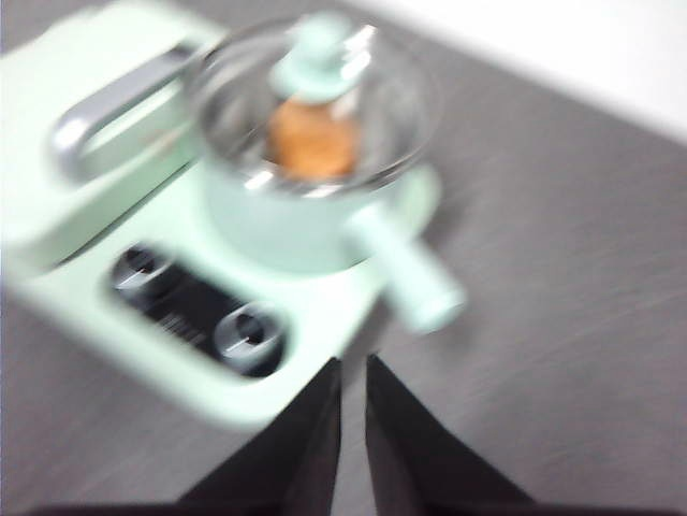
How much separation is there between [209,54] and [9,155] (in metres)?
0.151

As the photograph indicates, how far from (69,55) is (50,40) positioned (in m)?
0.032

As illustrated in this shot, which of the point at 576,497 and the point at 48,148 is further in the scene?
the point at 576,497

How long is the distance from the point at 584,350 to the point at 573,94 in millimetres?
381

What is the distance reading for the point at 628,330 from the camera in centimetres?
42.2

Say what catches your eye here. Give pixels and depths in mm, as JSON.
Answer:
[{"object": "lid", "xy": [317, 76], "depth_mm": 291}, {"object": "orange-brown potato", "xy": [312, 141], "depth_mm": 307}, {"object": "steamer", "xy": [289, 220], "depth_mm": 295}]

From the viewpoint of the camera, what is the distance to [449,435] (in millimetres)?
84

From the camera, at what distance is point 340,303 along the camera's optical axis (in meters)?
0.334

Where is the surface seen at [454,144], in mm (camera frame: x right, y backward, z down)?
(115, -544, -126)

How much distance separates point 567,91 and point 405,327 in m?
0.433

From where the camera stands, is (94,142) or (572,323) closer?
(94,142)

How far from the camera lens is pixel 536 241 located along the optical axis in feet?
1.547

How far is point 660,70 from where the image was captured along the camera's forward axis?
0.587 metres

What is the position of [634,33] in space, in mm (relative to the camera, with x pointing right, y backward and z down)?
(334, -573, -263)

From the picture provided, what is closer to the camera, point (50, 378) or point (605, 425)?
point (50, 378)

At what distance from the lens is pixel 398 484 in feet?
0.258

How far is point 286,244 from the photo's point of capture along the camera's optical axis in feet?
1.031

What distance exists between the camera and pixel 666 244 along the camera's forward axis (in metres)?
0.493
